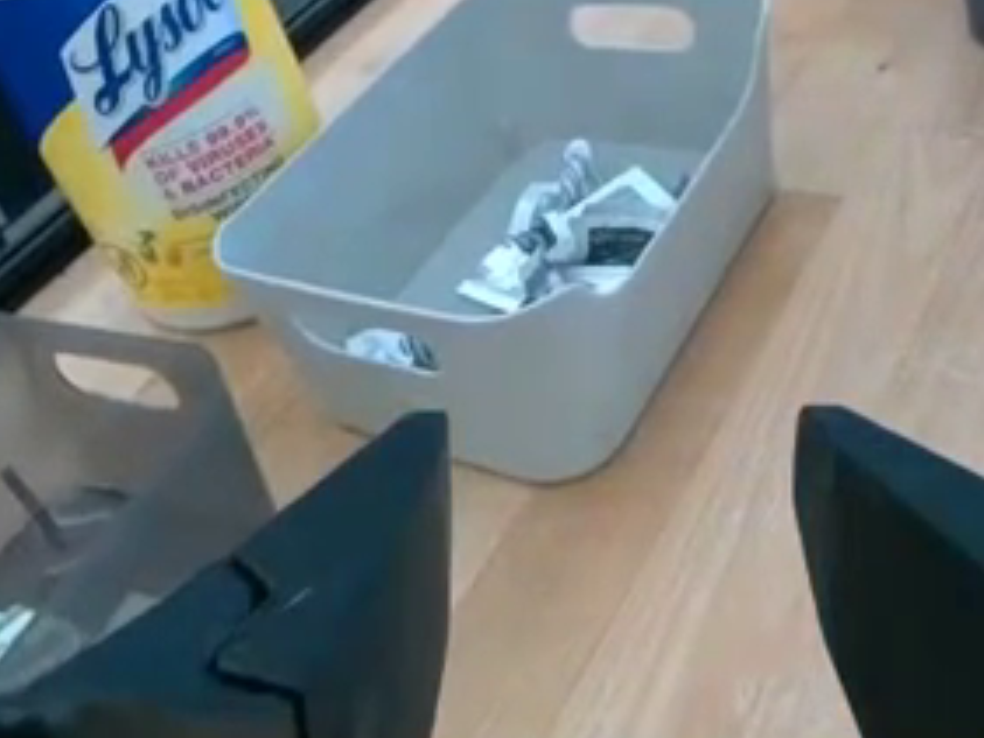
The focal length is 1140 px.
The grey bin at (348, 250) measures 21.4 centimetres across.
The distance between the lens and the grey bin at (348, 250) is 43.6 centimetres.
